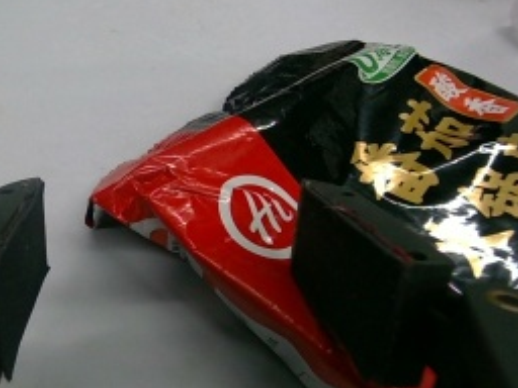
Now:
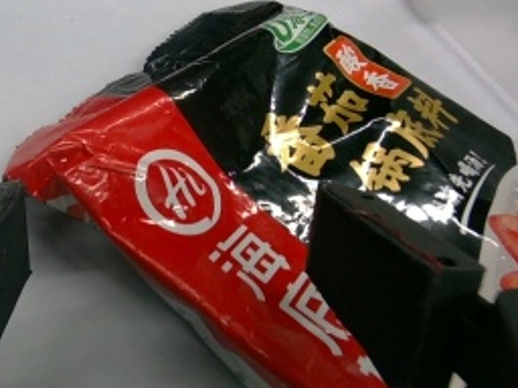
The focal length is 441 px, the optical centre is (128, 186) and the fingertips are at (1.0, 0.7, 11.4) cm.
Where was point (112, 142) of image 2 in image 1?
[195, 166]
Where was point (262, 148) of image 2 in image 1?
[352, 176]
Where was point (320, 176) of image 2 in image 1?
[423, 203]
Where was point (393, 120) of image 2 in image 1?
[507, 143]
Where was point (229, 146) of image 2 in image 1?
[317, 173]
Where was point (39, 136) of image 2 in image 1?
[122, 167]
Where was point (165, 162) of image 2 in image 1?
[250, 187]
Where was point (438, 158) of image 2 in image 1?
out of view
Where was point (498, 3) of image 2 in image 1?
out of view
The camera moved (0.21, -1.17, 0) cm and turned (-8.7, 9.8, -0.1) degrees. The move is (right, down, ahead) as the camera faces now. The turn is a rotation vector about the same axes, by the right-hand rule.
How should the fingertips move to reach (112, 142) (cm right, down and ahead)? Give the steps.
Match in image 1: (195, 166)
Lens distortion: small
With the camera's turn undone = (195, 166) rotated by (8.7, -9.8, 0.1) degrees = (120, 98)
Shift in y = 98 - 142 = -44 px
Pixels from centre = 98 - 186 = -88 px
Depth = (focal length × move down - pixels from centre × move ahead) / shift = (441 × (-1.17) - (-88) × 0) / (-44) = (-515.97 - 0) / (-44) = -515.97 / (-44) = 11.7 cm
Right of the camera = (x - centre x) × depth / focal length = (112 - 128) × 11.7 / 441 = -0.4 cm
Down from the camera = (y - centre y) × depth / focal length = (142 - 186) × 11.7 / 441 = -1.2 cm
From the fingertips = (right, down, depth) - fingertips = (-0.4, -1.2, 11.7) - (1.0, 0.7, 11.4) = (-1.4, -1.9, 0.3) cm
Between the fingers? maybe
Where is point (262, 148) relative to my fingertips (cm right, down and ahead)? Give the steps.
Match in image 1: (352, 176)
Lens distortion: small
With the camera's turn undone = (352, 176) rotated by (8.7, -9.8, 0.1) degrees = (266, 111)
Shift in y = 111 - 148 = -37 px
Pixels from centre = 111 - 186 = -75 px
Depth = (focal length × move down - pixels from centre × move ahead) / shift = (441 × (-1.17) - (-75) × 0) / (-37) = (-515.97 - 0) / (-37) = -515.97 / (-37) = 13.9 cm
Right of the camera = (x - centre x) × depth / focal length = (262 - 128) × 13.9 / 441 = 4.2 cm
Down from the camera = (y - centre y) × depth / focal length = (148 - 186) × 13.9 / 441 = -1.2 cm
From the fingertips = (right, down, depth) - fingertips = (4.2, -1.2, 13.9) - (1.0, 0.7, 11.4) = (3.2, -1.9, 2.5) cm
Between the fingers? no
